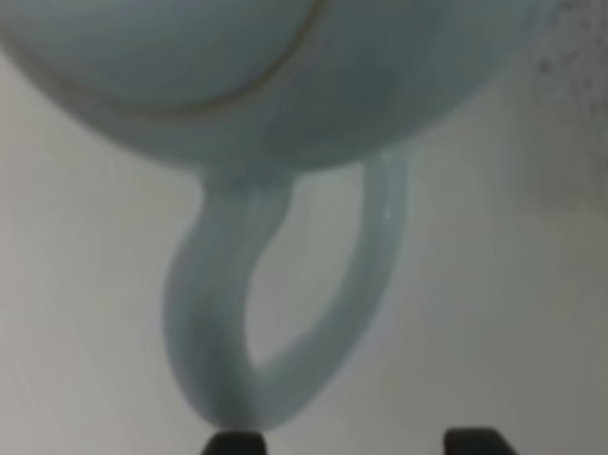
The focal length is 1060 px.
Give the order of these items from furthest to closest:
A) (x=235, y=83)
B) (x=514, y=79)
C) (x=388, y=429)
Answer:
1. (x=388, y=429)
2. (x=514, y=79)
3. (x=235, y=83)

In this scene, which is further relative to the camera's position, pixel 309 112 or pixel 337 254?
pixel 337 254

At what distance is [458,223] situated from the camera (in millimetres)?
180

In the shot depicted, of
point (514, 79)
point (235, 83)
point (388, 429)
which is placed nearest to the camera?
point (235, 83)

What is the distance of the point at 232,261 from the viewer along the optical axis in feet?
0.688

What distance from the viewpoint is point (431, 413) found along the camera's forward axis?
198mm

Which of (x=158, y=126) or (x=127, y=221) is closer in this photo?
(x=158, y=126)

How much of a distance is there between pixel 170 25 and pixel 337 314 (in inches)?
4.38

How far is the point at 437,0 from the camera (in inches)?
3.99

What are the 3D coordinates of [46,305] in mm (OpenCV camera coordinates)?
(-58, 17, 243)

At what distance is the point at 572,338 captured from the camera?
0.177 meters

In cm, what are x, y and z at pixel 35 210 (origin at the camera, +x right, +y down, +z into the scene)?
(-5.8, -0.4, 23.4)

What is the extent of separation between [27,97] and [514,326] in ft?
0.363

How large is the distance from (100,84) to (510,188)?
0.282ft

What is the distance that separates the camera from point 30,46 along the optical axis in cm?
10.8

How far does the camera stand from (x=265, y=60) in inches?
3.86

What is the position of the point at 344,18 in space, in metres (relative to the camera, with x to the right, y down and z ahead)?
(0.004, -0.019, 0.096)

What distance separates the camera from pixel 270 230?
0.203 meters

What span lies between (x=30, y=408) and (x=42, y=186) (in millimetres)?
60

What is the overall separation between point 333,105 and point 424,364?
10.1cm

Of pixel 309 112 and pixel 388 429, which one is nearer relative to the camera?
pixel 309 112

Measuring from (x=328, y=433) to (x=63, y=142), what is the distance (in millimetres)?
80

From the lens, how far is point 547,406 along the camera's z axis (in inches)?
7.26
